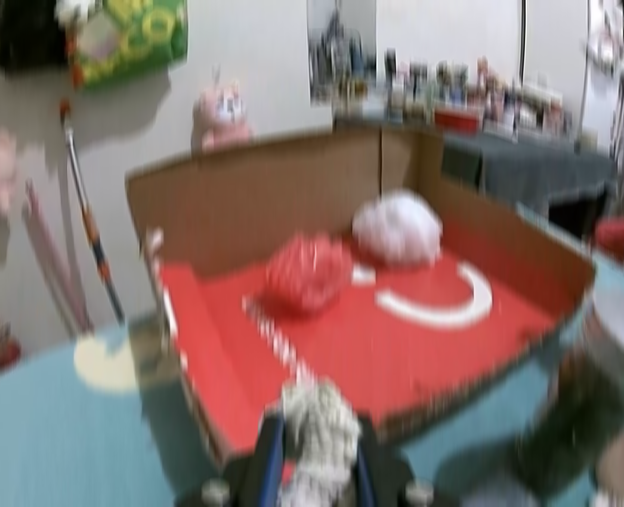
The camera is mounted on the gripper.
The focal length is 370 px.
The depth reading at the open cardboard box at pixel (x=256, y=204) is 375 mm.
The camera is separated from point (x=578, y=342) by 141 mm.
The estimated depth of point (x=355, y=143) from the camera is 402 mm.
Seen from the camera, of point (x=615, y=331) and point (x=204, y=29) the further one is point (x=204, y=29).
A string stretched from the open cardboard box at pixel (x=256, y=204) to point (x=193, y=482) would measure 269 mm.
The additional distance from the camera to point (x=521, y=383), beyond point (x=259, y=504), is 180 mm.
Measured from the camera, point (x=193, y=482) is 184 mm away.
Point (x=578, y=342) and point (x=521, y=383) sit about 124 mm from each other.
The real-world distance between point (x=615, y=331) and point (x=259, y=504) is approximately 155 mm.
